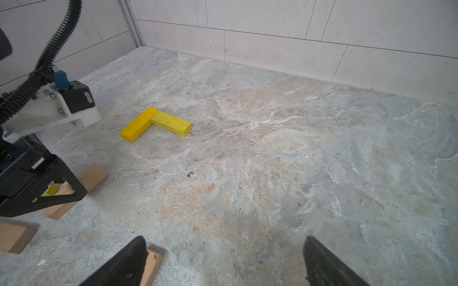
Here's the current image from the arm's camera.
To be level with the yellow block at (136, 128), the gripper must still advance 26 centimetres.
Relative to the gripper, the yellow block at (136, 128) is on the left.
